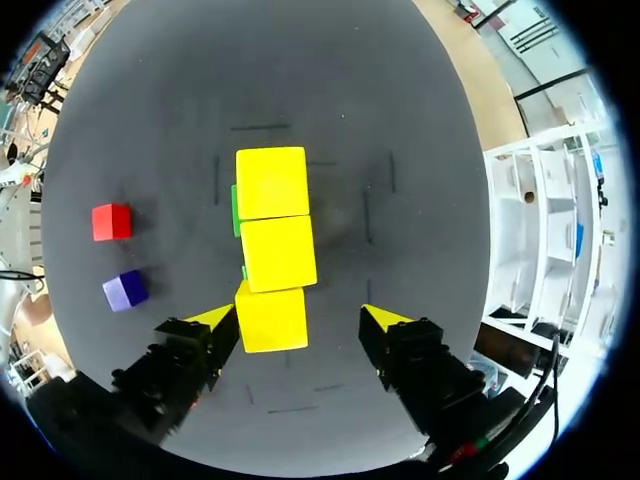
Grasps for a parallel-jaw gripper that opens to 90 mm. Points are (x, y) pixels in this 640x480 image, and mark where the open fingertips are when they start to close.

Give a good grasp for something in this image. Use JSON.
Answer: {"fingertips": [[231, 249], [327, 250]]}

